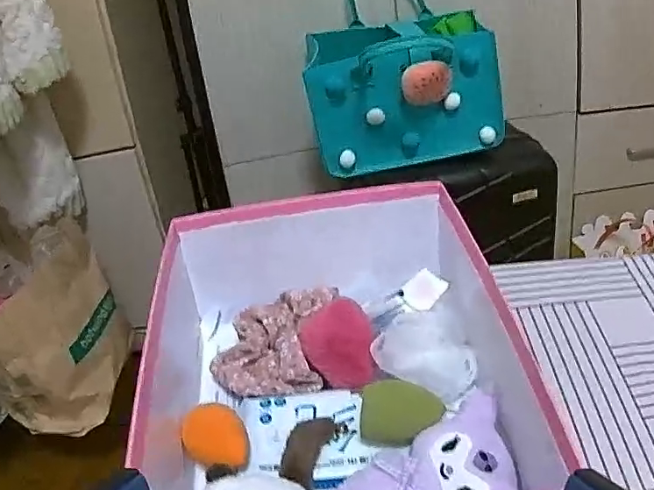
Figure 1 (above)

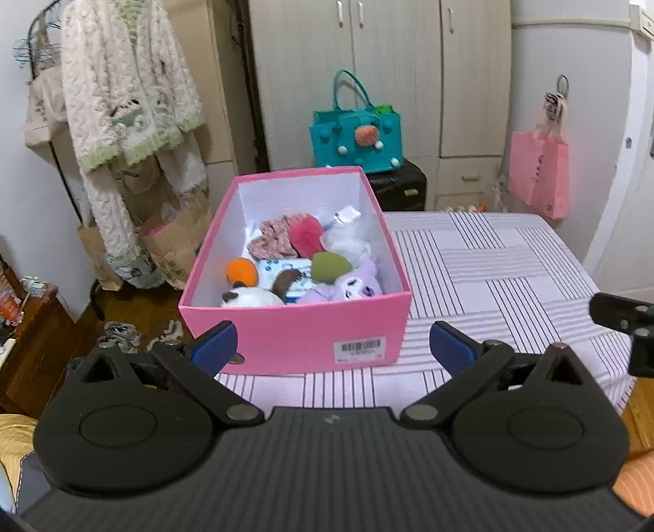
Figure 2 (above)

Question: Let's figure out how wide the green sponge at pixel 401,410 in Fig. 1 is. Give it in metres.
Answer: 0.049 m

